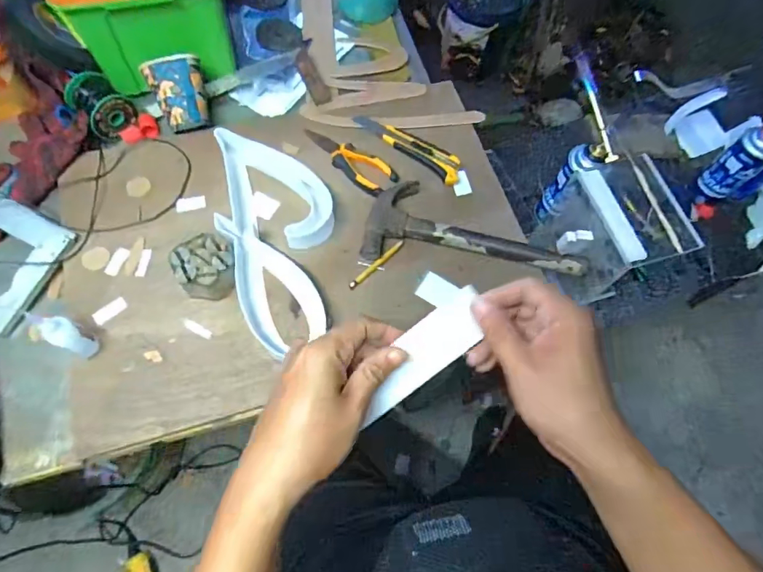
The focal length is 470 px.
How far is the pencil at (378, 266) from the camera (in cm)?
62.1
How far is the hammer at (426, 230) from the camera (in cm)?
64.1
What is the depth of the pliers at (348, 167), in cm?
67.6
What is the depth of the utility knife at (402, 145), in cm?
69.2
